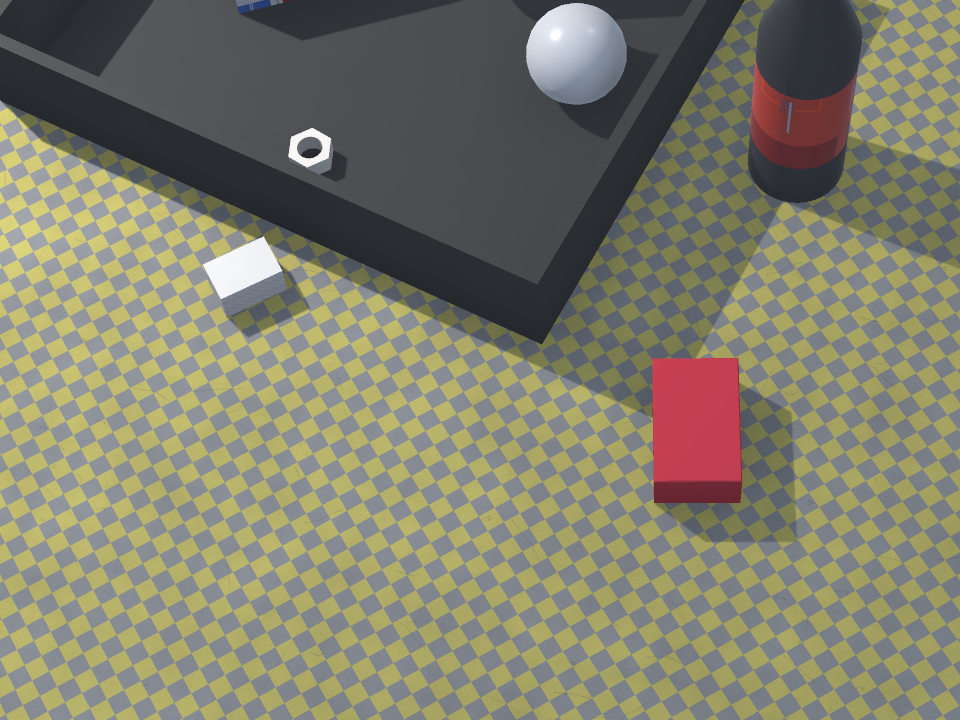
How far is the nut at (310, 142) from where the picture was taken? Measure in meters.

About 1.49 m

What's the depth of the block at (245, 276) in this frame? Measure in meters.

About 1.43 m

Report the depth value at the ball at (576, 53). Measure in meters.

About 1.44 m

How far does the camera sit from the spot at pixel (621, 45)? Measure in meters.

About 1.46 m

